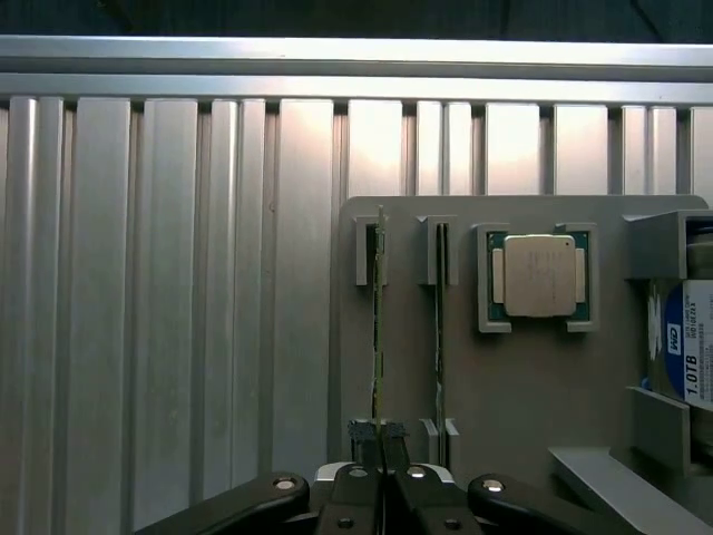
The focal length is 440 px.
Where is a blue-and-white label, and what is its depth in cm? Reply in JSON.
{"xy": [689, 305], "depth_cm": 20.8}
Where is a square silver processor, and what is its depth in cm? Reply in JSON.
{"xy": [540, 261], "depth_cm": 23.0}
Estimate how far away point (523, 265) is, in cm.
23.1
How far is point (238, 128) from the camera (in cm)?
25.4
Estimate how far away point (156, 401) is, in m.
0.249
